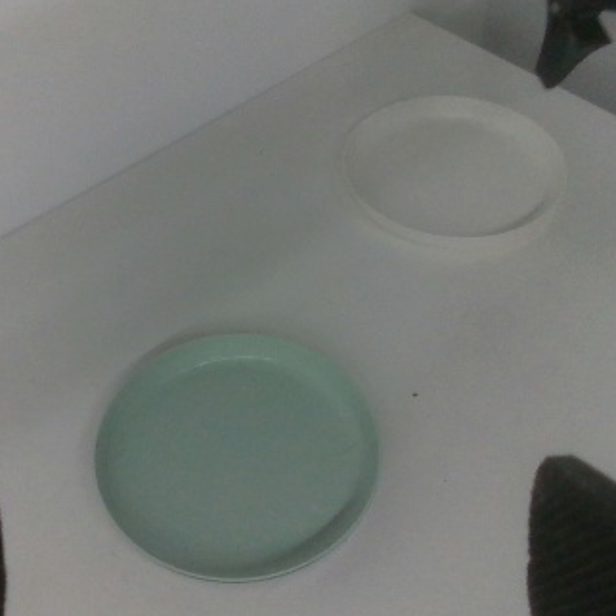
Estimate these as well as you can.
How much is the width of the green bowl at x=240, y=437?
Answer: 18.6 centimeters
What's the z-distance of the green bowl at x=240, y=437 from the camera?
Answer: 58.9 centimeters
